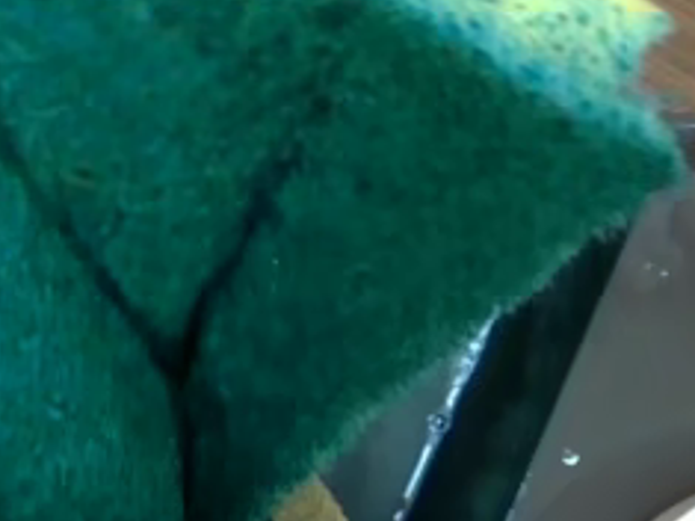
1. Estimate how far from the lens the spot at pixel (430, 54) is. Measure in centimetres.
6.2 centimetres
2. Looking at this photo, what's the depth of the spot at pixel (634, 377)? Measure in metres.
0.349 metres
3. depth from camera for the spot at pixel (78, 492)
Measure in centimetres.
7.1 centimetres
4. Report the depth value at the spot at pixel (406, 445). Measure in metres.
0.309 metres
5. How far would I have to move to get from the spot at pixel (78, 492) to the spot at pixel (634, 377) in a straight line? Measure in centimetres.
30.1 centimetres
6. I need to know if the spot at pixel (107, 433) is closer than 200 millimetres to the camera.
yes
